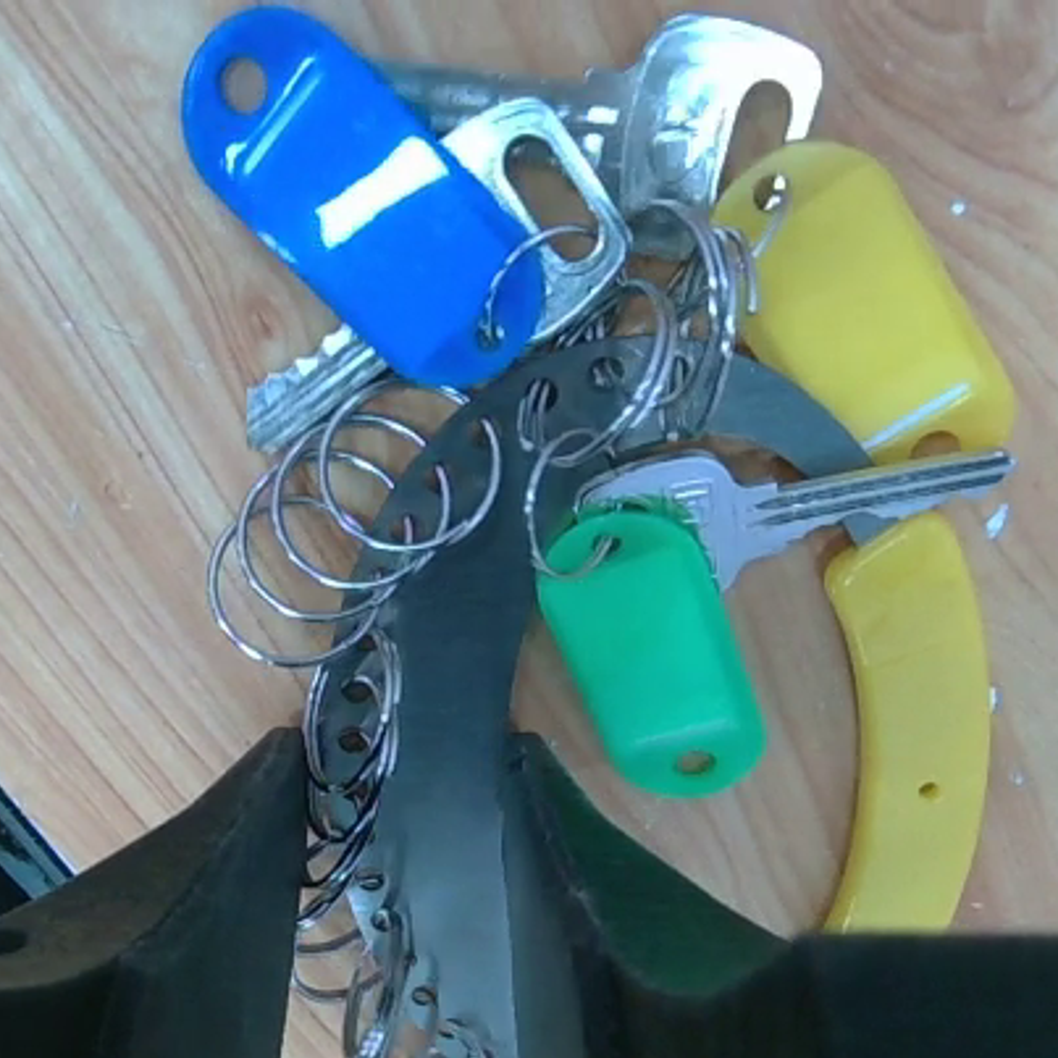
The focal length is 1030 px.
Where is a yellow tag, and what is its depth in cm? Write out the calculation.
Pixel: (862, 321)
Opposite edges: (764, 161), (922, 437)
Apparent size = √((922 - 764)² + (437 - 161)²) = 318 px
True size ≈ 3.8 cm
Depth = focal length × true size / apparent size = 1030 × 3.8 / 318 = 12.3 cm
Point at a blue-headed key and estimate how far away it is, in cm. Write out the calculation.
Pixel: (326, 169)
Opposite edges: (291, 267), (427, 131)
Apparent size = √((427 - 291)² + (267 - 131)²) = 192 px
True size ≈ 2.1 cm
Depth = focal length × true size / apparent size = 1030 × 2.1 / 192 = 11.3 cm
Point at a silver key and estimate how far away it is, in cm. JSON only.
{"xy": [746, 523], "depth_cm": 13.1}
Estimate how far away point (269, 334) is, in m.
0.128
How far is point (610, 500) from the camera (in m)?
0.130
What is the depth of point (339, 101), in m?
0.109
